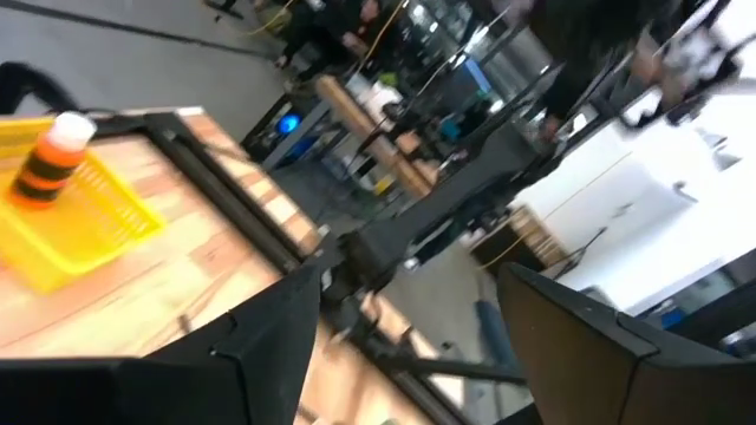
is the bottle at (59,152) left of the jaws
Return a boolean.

true

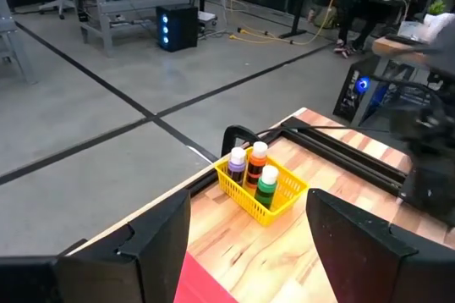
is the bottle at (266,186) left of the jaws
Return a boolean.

false

